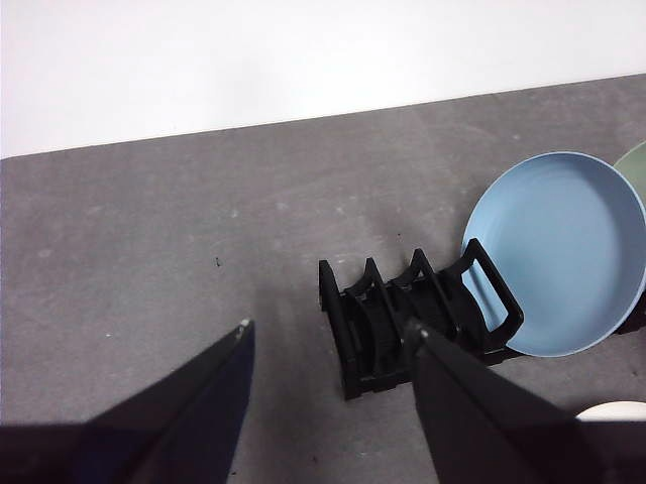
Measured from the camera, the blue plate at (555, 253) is 46.9 centimeters away.
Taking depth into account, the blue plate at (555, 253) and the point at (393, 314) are 18.1 centimeters apart.
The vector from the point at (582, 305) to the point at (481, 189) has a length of 28.7 centimeters.
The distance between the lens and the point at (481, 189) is 68.3 centimeters.
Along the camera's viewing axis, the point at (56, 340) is 50.7 centimeters out.
